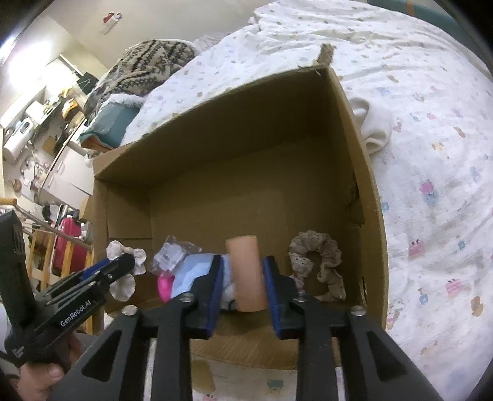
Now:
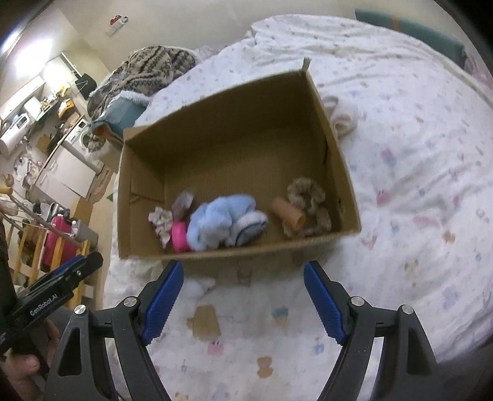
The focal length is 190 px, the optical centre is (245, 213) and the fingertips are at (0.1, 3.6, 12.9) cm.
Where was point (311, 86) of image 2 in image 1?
[336, 88]
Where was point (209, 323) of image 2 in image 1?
[204, 378]
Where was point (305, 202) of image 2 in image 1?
[313, 266]
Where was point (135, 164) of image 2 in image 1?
[111, 201]
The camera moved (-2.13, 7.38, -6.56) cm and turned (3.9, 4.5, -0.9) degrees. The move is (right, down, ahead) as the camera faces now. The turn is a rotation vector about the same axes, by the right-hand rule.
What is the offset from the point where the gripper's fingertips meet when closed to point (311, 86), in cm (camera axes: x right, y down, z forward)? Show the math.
In image 1: (336, 88)
Lens distortion: too large to triangulate
Depth by eye ≈ 15.8 cm
Right of the camera ≈ 7.0 cm
Down from the camera ≈ -13.4 cm
From the fingertips = (right, down, depth) - fingertips = (7.0, -13.4, 15.8) - (0.1, 3.6, 12.9) = (6.9, -17.0, 2.9) cm
Between the fingers? no
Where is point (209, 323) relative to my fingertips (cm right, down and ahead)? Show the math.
In image 1: (204, 378)
Lens distortion: too large to triangulate
Depth by eye ≈ 21.3 cm
Right of the camera ≈ -4.6 cm
Down from the camera ≈ 14.2 cm
From the fingertips = (right, down, depth) - fingertips = (-4.6, 14.2, 21.3) - (0.1, 3.6, 12.9) = (-4.7, 10.6, 8.4) cm
Between the fingers? no
